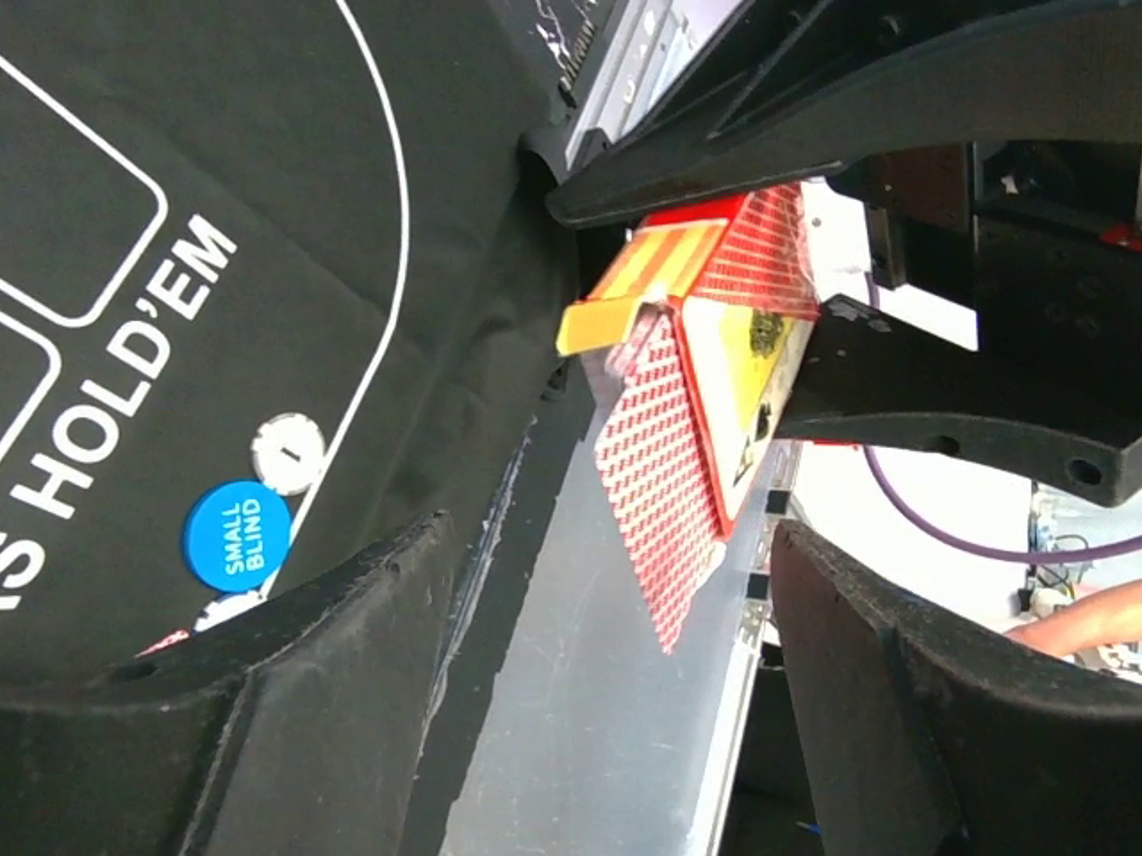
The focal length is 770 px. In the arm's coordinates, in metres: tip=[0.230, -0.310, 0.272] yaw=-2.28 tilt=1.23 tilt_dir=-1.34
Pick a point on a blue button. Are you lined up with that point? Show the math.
Blue button: pixel (236, 539)
Spot straight below the gripper: (607, 526)
Error right in the picture ≈ 0.083 m (as if seen from straight overhead; perspective puts the point's pixel left of the landing spot)
Error up in the picture ≈ -0.033 m
Picture right, in the arm's axes = (cos(yaw), sin(yaw)) = (cos(-2.28), sin(-2.28)) = (-0.651, -0.759)
Picture up, in the arm's axes = (-sin(yaw), cos(yaw)) = (0.759, -0.651)
Move = error right · picture right + error up · picture up = 0.083 · (-0.651, -0.759) + (-0.033) · (0.759, -0.651) = (-0.079, -0.042) m
New position = tip + move = (0.230, -0.310) + (-0.079, -0.042) = (0.151, -0.352) m
Distance to move = √((-0.079)² + (-0.042)²) = 0.089 m
Lined up (within 0.02 m)? 0.089 ≥ 0.02, so no
